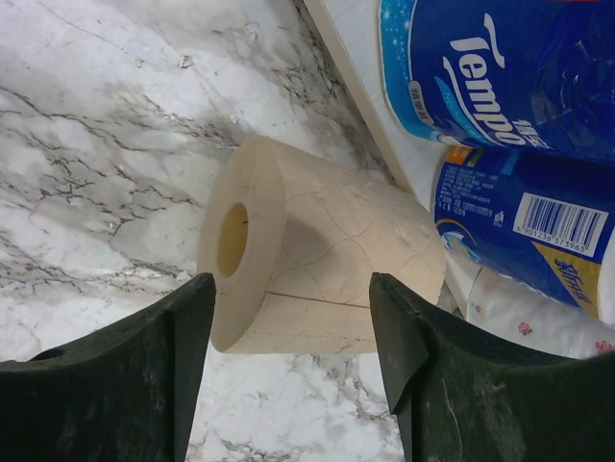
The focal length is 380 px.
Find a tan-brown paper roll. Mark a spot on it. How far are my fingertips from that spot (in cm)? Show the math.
Where the fingertips would meet: at (292, 279), depth ~ 14.9 cm
Tan-brown paper roll: at (300, 230), depth ~ 16.4 cm
Ahead = object depth - fingertip depth = 16.4 - 14.9 = 1.5 cm
Right of the fingertips ~ 0.3 cm
Down from the fingertips ~ -1.9 cm
Straight-line distance = sqrt(ahead**2 + right**2 + down**2) = sqrt(1.5**2 + 0.3**2 + (-1.9)**2) = 2.4 cm
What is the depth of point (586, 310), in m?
0.192
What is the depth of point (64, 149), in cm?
20.0
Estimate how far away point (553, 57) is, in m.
0.123
